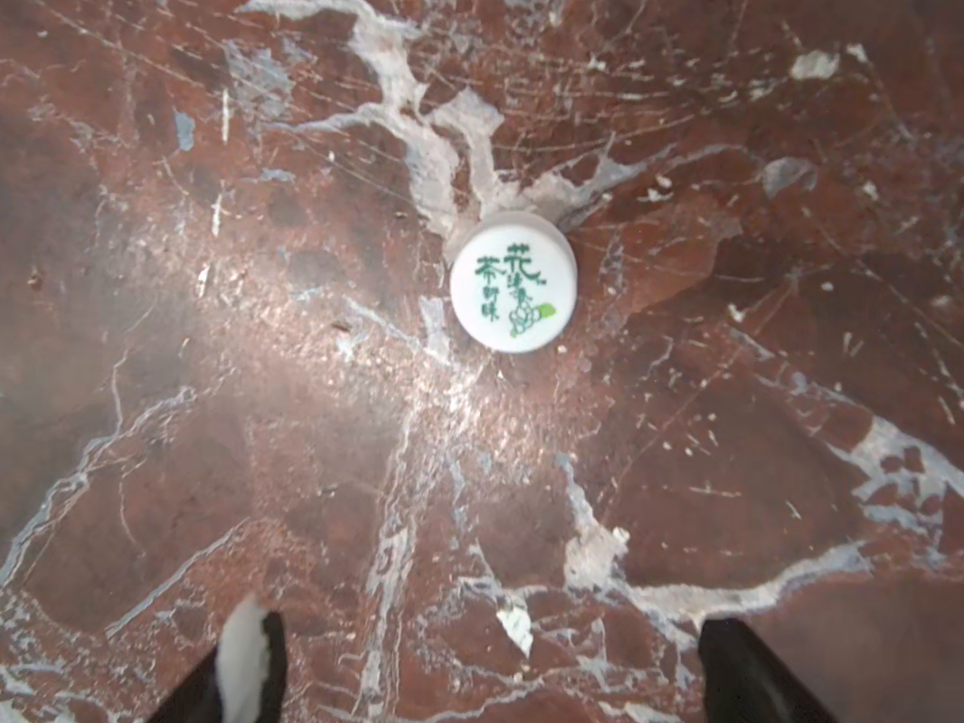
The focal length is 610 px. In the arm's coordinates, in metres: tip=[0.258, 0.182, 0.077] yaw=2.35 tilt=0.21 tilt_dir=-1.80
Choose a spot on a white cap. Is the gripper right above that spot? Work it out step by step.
White cap: at (515, 272)
Going straight down, the gripper lands at: (521, 417)
Gap right in the picture ≈ -0.001 m
Gap up in the picture ≈ 0.040 m
Picture right, in the arm's axes = (cos(yaw), sin(yaw)) = (cos(2.35), sin(2.35)) = (-0.703, 0.711)
Picture up, in the arm's axes = (-sin(yaw), cos(yaw)) = (-0.711, -0.703)
Move = gap right × picture right + gap up × picture up = -0.001 × (-0.703, 0.711) + 0.040 × (-0.711, -0.703) = (-0.028, -0.029) m
Goal = tip + move = (0.258, 0.182) + (-0.028, -0.029) = (0.230, 0.153) m
Distance to move = √((-0.028)² + (-0.029)²) = 0.040 m
Lined up (within 0.02 m)? 0.040 ≥ 0.02, so no
